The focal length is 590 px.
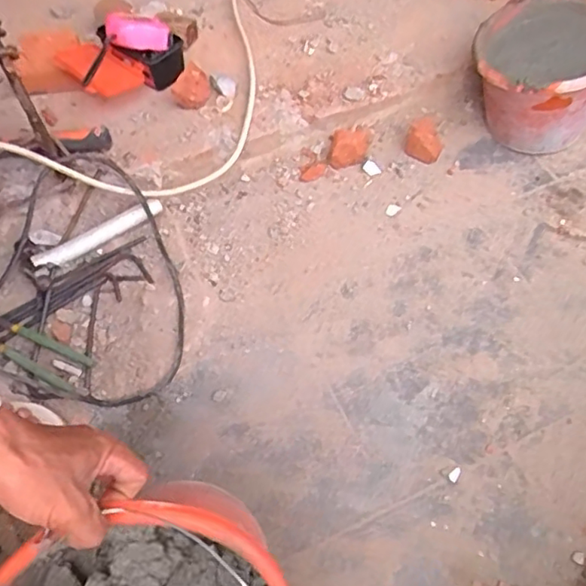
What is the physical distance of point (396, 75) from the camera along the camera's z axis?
104.6cm

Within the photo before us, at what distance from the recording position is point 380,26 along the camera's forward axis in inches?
44.38

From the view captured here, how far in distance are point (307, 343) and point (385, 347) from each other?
0.353 feet

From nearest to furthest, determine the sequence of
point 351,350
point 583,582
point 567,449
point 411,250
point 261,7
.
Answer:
point 583,582 → point 567,449 → point 351,350 → point 411,250 → point 261,7

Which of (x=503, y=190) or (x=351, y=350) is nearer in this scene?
(x=351, y=350)

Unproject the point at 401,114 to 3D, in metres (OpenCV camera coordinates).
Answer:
(0.194, -0.320, 1.056)

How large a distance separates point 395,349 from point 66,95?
27.68 inches

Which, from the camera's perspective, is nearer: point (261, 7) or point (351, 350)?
point (351, 350)

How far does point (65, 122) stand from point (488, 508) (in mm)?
894

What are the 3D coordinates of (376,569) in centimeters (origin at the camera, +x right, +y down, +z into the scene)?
(9.4, 31.2, 65.4)

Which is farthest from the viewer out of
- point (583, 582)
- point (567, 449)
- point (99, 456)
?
point (567, 449)

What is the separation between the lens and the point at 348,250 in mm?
909

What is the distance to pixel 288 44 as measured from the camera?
111.2 centimetres

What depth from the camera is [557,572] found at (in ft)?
2.09

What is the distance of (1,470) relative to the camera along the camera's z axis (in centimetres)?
36.5

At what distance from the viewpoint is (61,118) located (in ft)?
3.37

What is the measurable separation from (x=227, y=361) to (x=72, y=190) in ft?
1.22

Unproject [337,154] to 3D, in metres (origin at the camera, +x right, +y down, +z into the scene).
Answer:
(0.074, -0.227, 0.971)

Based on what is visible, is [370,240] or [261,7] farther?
[261,7]

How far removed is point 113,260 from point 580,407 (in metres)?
0.68

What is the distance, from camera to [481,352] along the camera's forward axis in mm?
792

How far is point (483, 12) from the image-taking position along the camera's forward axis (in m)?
1.11

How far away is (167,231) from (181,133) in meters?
0.18
